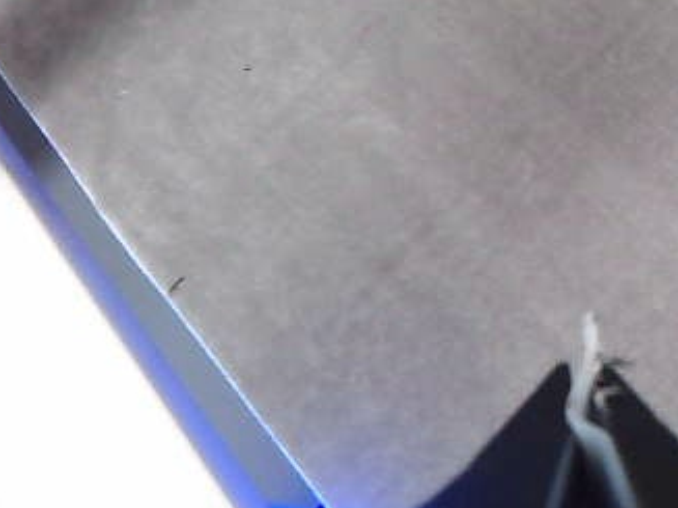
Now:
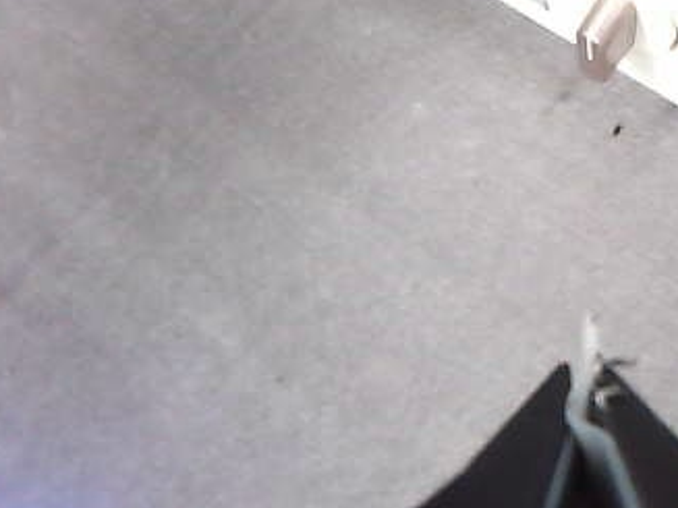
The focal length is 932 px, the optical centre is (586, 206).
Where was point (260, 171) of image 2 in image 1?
[609, 183]
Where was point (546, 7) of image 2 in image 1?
out of view
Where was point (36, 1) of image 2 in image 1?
[435, 16]
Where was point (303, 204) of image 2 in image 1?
[646, 218]
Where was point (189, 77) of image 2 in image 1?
[556, 92]
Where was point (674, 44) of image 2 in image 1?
out of view
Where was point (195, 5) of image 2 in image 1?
[567, 26]
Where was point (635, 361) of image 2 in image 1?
out of view
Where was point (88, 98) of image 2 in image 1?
[469, 105]
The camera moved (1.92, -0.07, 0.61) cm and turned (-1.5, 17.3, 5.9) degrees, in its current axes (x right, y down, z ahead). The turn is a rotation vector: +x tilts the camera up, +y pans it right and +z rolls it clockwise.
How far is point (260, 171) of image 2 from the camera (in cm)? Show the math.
Match in image 1: (609, 183)
Lens distortion: small
Without the rotation = (609, 183) rotated by (1.5, -17.3, -5.9) degrees = (317, 170)
Parallax in x = 317 − 260 = 57 px
Pixels from centre = 317 − 586 = -269 px
Depth = (focal length × move right − pixels from centre × move ahead) ÷ parallax = (932 × 1.92 − (-269) × 0.61) ÷ 57 = (1789.44 − (-164.09)) ÷ 57 = 1953.53 ÷ 57 = 34.3 cm
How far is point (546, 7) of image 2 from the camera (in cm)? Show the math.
Match in image 1: out of view, so can't triangulate
Depth by eye ≈ 31.5 cm
